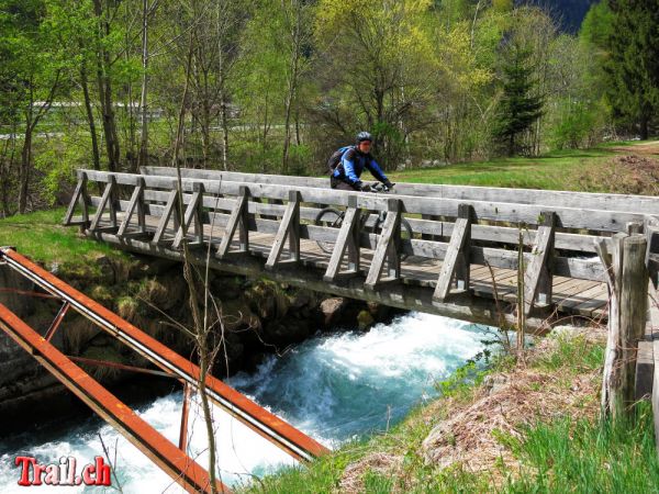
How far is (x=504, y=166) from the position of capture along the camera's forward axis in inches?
1065

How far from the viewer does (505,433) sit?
3545 millimetres

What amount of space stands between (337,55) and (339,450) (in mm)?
25487

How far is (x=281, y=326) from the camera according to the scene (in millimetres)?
13125

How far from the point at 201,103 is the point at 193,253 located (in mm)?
13994

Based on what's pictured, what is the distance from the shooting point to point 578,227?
21.3ft

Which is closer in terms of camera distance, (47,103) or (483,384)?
(483,384)

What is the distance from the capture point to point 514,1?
6200 cm

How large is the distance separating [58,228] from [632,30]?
4420 cm

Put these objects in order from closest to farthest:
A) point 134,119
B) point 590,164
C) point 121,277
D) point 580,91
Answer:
point 121,277, point 134,119, point 590,164, point 580,91

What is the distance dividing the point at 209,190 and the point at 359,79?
1982cm

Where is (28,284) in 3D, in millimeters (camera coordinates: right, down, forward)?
(-4740, 596, 10172)

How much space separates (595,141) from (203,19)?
90.0 ft

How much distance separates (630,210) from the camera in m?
8.05

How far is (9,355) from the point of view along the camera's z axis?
31.4 feet

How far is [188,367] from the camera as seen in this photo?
4.96 meters

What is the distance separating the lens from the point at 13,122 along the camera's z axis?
16.4 meters

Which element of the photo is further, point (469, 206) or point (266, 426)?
point (469, 206)

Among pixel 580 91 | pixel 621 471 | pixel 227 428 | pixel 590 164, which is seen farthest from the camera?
pixel 580 91

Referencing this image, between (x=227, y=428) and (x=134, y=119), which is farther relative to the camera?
(x=134, y=119)

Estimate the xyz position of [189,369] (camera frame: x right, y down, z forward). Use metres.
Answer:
(-1.07, 0.93, 4.93)

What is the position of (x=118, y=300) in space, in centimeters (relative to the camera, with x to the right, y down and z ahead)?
(-361, 91, 1106)

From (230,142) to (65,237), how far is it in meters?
16.9
